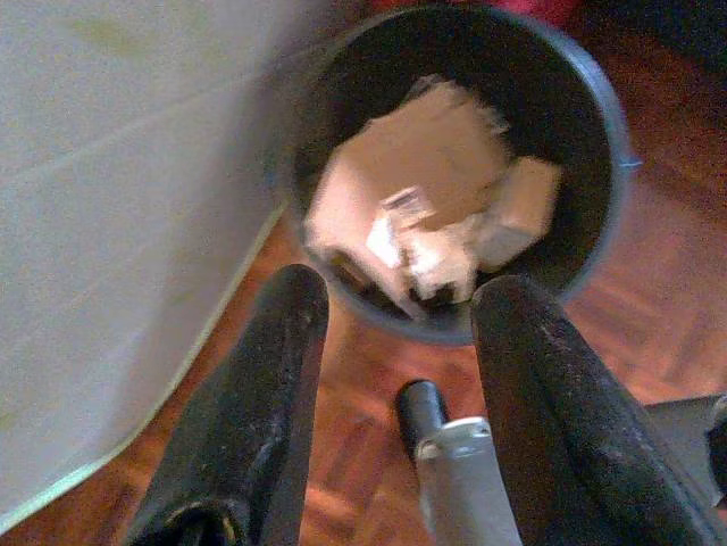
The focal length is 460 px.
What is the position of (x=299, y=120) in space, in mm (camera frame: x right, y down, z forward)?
(-59, -139, 406)

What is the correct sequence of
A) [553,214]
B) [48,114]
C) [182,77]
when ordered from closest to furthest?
1. [48,114]
2. [182,77]
3. [553,214]

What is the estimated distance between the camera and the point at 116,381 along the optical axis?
0.500 metres

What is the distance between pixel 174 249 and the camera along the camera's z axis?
1.460 feet

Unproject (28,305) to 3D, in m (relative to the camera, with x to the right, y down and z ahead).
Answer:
(-0.237, 0.020, 0.319)

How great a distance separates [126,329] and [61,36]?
0.973 feet

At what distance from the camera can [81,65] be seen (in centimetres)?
24.4

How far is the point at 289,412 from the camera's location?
0.198ft

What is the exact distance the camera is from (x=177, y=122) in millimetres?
344

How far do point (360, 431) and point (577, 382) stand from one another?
2.075ft

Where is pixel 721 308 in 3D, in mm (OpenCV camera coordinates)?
(526, 47, 665)

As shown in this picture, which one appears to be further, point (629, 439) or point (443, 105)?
point (443, 105)

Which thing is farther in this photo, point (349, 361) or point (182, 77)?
point (349, 361)

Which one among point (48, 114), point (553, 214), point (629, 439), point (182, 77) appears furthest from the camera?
point (553, 214)

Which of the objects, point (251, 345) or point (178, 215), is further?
point (178, 215)

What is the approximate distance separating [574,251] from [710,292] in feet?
1.405

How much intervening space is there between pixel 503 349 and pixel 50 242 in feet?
1.063

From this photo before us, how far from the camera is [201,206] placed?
17.54 inches

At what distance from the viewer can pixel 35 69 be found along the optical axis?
0.739ft

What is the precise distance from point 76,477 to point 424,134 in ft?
2.000

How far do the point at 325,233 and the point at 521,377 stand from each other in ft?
1.208

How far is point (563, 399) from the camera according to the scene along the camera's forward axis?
0.063 meters

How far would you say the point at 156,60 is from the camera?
290mm
